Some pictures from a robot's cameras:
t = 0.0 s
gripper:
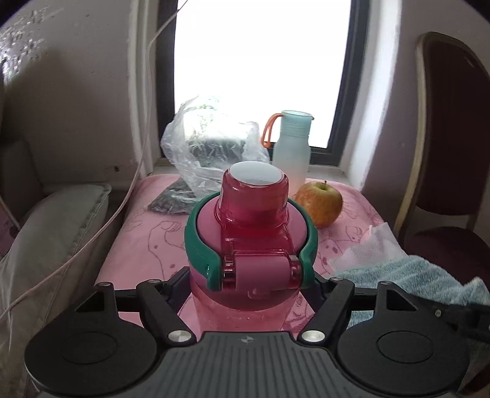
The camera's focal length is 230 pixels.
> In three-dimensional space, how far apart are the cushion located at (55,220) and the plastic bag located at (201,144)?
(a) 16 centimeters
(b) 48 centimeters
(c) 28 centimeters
(c) 28 centimeters
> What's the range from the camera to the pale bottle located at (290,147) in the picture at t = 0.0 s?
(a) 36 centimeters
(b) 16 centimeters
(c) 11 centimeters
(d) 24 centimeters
(a) 36 centimeters
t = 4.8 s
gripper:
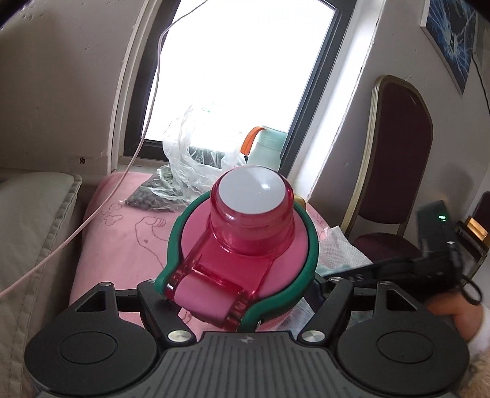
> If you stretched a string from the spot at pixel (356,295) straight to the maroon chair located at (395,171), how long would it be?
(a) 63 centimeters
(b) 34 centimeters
(a) 63 centimeters
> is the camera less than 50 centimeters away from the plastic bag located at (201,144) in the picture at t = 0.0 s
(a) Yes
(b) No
(a) Yes
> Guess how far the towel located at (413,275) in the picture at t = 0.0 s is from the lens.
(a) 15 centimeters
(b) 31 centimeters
(a) 15 centimeters
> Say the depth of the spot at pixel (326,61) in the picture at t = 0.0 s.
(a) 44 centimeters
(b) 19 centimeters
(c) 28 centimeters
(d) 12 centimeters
(a) 44 centimeters
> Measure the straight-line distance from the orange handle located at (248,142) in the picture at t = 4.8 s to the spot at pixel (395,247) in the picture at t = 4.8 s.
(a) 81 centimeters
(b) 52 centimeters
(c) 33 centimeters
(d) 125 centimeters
(b) 52 centimeters
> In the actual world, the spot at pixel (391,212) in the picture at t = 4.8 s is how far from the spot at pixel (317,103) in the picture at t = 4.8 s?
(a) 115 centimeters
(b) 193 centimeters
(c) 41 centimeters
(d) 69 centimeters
(c) 41 centimeters
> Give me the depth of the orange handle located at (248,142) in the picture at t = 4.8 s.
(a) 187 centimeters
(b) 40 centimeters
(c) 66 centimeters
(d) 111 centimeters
(b) 40 centimeters
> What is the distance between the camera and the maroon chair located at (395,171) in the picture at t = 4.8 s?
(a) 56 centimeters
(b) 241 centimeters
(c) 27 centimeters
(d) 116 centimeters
(a) 56 centimeters
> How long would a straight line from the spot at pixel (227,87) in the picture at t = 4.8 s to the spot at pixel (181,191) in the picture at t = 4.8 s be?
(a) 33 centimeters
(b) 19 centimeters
(a) 33 centimeters
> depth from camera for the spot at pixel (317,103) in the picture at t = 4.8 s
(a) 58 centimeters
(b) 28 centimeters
(a) 58 centimeters
